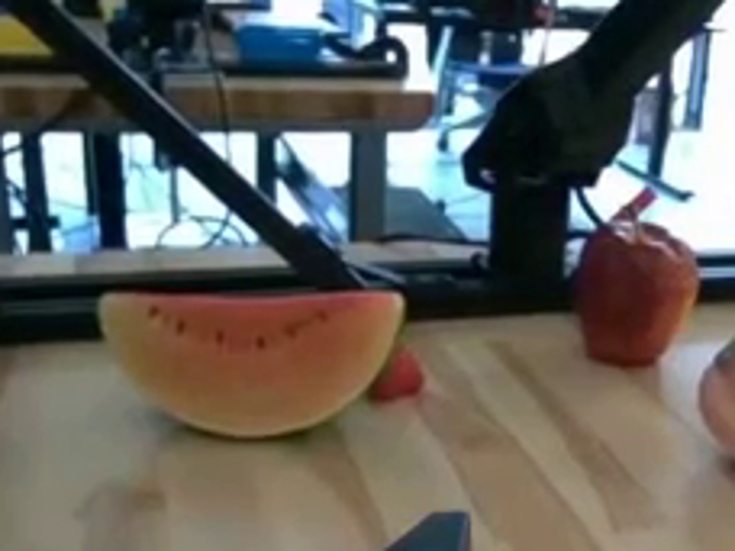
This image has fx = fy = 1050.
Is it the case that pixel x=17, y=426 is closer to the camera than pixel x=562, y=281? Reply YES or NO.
YES
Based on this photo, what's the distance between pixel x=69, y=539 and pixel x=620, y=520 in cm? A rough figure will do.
24
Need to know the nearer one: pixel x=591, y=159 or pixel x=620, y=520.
pixel x=620, y=520
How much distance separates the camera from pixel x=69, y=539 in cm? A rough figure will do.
46
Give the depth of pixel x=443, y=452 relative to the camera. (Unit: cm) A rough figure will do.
53
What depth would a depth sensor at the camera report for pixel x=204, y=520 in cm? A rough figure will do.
47
